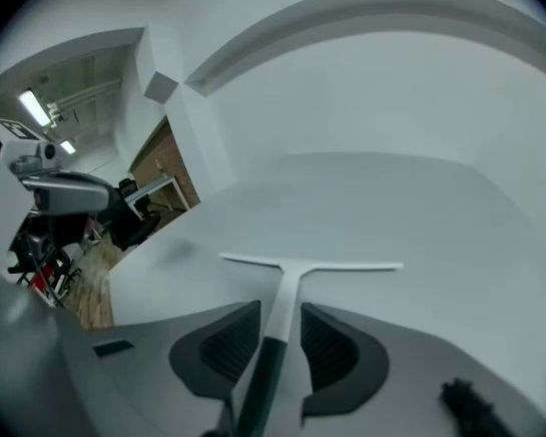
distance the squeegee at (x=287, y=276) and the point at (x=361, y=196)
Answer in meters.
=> About 0.266 meters
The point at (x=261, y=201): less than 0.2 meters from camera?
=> No
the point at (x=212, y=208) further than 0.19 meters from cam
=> Yes
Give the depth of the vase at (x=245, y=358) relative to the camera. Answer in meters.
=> Not visible
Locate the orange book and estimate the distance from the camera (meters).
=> Orange book not found
